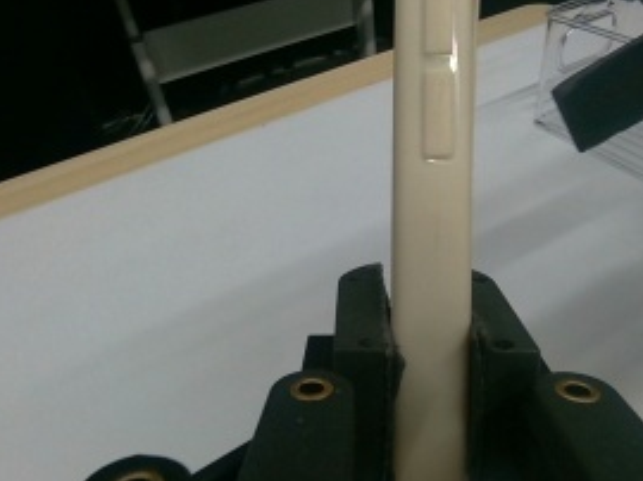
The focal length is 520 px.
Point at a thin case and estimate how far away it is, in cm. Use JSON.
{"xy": [434, 170], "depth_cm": 7.9}
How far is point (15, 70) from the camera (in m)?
1.196
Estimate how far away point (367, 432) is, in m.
0.080
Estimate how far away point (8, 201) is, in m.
0.365
